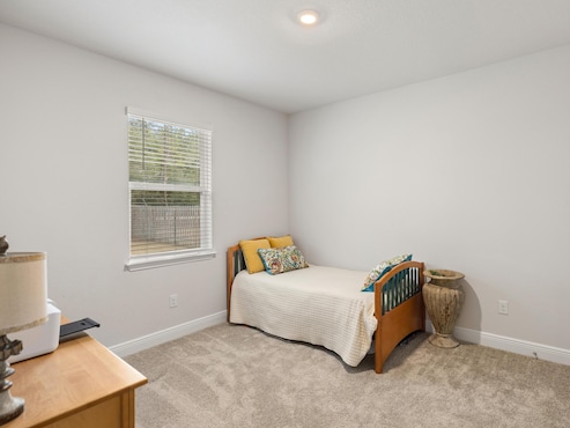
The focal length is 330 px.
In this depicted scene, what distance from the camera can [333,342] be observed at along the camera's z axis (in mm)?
2798

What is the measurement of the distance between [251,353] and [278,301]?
512 mm

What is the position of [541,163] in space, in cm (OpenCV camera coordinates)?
(213, -42, 250)

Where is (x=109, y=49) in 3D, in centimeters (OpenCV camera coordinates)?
(-139, -133, 275)

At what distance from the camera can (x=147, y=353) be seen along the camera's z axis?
3.06m

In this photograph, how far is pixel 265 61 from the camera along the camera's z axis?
288 cm

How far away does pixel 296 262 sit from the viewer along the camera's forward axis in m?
3.86

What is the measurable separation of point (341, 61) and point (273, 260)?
7.04ft

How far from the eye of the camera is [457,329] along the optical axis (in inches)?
118

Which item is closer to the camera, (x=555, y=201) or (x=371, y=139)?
(x=555, y=201)

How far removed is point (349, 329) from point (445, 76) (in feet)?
8.29

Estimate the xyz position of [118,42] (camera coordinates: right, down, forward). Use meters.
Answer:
(-1.27, -1.33, 2.63)

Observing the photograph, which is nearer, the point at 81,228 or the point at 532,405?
the point at 532,405

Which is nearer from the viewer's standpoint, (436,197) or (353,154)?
(436,197)

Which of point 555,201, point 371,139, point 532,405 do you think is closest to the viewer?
point 532,405

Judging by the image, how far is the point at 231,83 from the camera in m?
3.41

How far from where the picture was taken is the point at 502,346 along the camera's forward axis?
2.75 m

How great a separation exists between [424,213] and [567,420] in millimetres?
1865

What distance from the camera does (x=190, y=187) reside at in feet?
11.4

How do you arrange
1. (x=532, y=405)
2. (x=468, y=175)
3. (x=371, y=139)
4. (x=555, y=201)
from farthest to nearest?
(x=371, y=139) → (x=468, y=175) → (x=555, y=201) → (x=532, y=405)

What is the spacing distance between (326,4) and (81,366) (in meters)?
2.27

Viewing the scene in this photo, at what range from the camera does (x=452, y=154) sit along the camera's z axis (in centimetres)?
300

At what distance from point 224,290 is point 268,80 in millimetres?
2319
